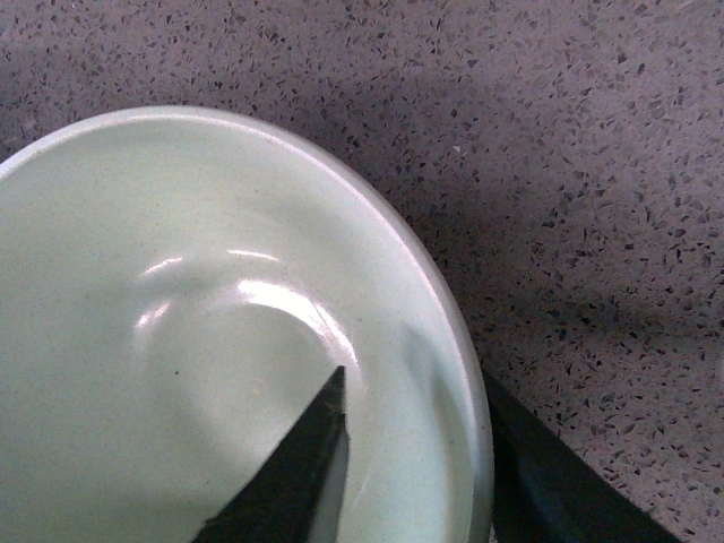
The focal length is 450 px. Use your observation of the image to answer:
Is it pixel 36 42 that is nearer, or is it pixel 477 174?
pixel 477 174

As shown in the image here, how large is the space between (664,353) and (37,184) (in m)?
0.15

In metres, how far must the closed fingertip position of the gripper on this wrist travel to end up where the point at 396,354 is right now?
0.01

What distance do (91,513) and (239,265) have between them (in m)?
0.08

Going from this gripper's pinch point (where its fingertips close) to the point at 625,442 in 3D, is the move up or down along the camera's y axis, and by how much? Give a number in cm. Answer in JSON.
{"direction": "down", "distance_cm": 2.1}

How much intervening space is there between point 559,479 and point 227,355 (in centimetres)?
9.7

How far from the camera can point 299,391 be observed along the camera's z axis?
0.422 ft

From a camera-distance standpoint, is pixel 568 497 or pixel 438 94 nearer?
pixel 568 497

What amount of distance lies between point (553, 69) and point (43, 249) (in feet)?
0.46

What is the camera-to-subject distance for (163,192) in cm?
11.0

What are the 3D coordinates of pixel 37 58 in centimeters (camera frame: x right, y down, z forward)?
(-11.7, -7.9, 16.1)

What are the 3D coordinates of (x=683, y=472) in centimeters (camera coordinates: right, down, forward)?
(8.2, 5.0, 11.4)

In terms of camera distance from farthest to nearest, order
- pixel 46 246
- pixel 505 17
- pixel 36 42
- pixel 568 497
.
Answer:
pixel 36 42
pixel 505 17
pixel 46 246
pixel 568 497

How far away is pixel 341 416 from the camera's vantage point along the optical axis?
0.08 m

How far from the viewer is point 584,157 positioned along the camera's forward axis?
0.12 metres

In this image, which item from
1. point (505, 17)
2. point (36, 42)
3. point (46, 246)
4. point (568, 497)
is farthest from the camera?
point (36, 42)

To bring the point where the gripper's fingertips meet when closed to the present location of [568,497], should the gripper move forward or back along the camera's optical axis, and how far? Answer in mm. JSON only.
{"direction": "back", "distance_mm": 38}

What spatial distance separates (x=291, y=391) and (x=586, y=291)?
87 mm

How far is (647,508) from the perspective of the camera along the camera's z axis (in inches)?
4.56

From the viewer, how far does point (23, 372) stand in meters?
0.12

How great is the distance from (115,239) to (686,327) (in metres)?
0.15

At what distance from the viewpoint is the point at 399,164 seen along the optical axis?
13.3 centimetres

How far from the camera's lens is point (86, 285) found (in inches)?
4.80

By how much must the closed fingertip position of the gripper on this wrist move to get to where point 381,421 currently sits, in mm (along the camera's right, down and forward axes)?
(-3, 17, 21)

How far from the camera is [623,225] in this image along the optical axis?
120 mm

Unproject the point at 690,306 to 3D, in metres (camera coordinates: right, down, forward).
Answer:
(0.085, 0.008, 0.116)

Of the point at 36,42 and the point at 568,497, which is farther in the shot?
the point at 36,42
